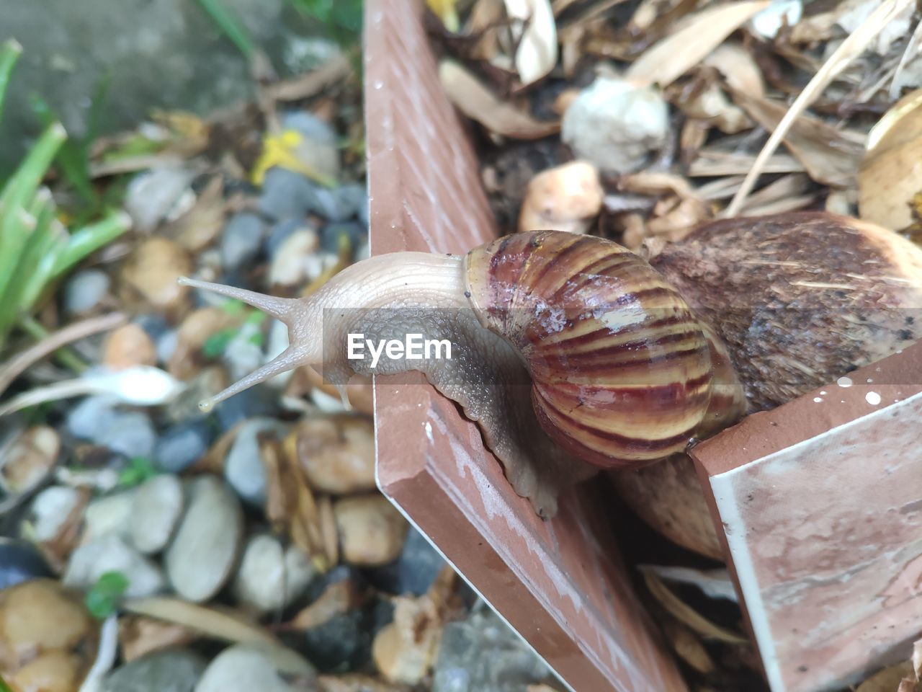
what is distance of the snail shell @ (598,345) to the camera 11.1 centimetres, roughly.
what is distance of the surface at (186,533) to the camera 17.2 centimetres, roughly.
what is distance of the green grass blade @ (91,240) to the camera 21.9 centimetres, roughly.
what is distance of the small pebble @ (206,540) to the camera 17.0 centimetres, roughly.
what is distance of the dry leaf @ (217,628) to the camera 16.1 centimetres, roughly.
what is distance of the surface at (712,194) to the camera 17.4 centimetres, roughly.
